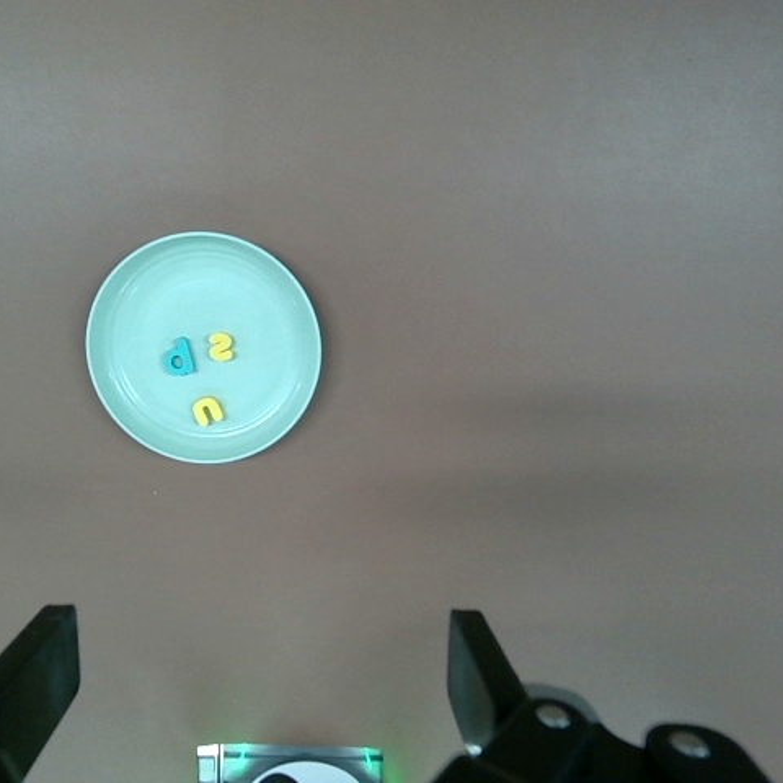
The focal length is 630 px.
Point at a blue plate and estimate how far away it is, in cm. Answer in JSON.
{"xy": [188, 289], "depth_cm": 53.8}
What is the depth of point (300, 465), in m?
0.585
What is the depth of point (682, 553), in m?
0.608
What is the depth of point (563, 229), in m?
0.535
